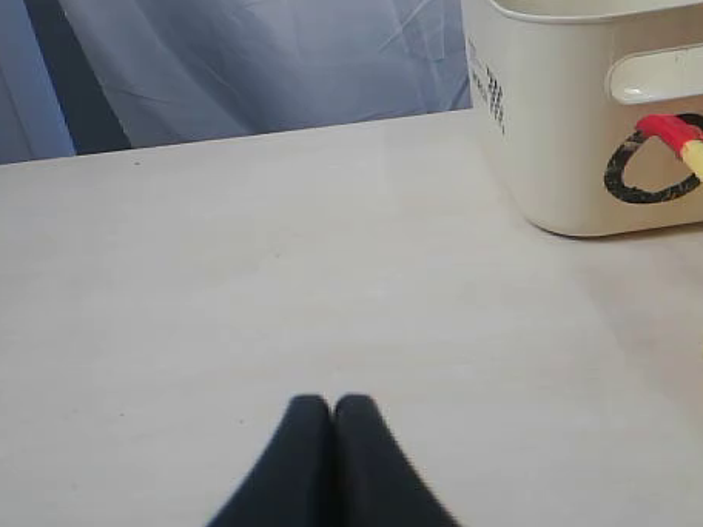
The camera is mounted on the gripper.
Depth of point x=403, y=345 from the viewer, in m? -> About 0.417 m
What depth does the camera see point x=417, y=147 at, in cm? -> About 62.5 cm
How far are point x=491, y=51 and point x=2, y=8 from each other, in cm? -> About 74.1 cm
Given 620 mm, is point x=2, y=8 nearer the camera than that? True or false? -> False
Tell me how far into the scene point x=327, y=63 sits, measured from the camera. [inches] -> About 32.8 in
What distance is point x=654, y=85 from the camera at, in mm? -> About 596 mm
